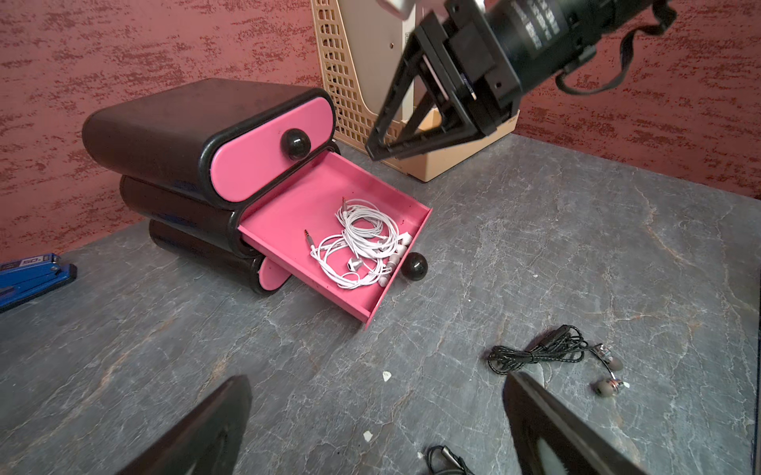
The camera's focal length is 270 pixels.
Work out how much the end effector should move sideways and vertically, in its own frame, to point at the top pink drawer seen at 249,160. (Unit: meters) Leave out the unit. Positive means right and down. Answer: [-0.119, -0.033]
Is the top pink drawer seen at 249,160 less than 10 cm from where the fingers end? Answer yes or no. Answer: No
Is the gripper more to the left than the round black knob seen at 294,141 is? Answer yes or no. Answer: No
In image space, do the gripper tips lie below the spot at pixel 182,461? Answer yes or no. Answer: No
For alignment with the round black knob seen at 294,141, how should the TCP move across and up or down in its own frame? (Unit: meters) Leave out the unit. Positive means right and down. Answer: [-0.083, -0.046]
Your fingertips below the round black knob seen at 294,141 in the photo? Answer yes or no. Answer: Yes
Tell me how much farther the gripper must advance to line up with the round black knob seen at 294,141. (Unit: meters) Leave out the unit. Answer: 0.218
